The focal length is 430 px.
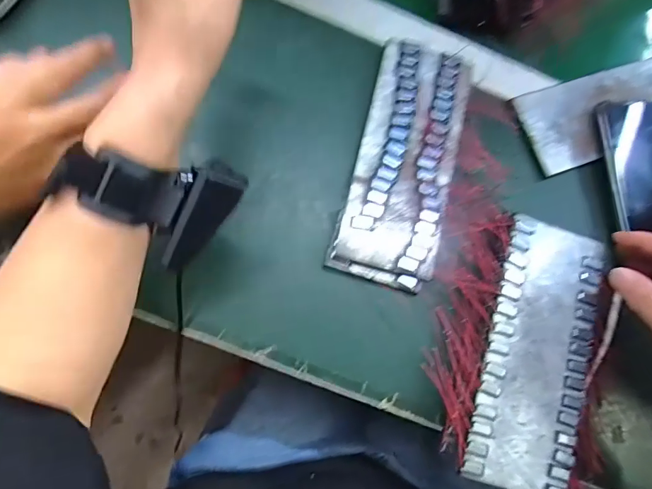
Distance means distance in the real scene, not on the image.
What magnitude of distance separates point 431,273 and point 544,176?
0.151 m

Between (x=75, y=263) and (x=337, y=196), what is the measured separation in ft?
0.663

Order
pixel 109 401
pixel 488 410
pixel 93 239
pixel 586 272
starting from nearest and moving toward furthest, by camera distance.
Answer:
pixel 93 239 → pixel 488 410 → pixel 586 272 → pixel 109 401

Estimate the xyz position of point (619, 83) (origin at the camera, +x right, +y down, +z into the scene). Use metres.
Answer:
(0.287, -0.158, 0.419)

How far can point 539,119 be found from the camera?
40.2cm

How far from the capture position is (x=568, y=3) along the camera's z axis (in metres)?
0.355

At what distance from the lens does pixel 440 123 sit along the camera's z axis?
370 millimetres

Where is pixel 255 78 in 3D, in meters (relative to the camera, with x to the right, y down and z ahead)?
(-0.062, -0.147, 0.377)

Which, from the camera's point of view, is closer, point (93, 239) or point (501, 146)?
point (93, 239)

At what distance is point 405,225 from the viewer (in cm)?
34.7

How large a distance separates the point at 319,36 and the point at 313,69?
0.033m

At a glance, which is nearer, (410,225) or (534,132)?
(410,225)

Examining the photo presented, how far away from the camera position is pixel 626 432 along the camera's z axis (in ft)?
1.177

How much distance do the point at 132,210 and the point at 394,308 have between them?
0.210 m

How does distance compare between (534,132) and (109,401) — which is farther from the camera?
(109,401)

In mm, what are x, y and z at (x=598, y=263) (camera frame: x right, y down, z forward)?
(218, 15, 342)

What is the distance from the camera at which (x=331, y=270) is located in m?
0.345

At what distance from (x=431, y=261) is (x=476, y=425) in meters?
0.124

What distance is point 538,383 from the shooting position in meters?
0.320

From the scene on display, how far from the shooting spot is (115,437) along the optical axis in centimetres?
93.7

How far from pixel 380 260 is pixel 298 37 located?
21.4 cm

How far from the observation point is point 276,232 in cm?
34.5

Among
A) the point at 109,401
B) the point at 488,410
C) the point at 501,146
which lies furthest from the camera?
the point at 109,401
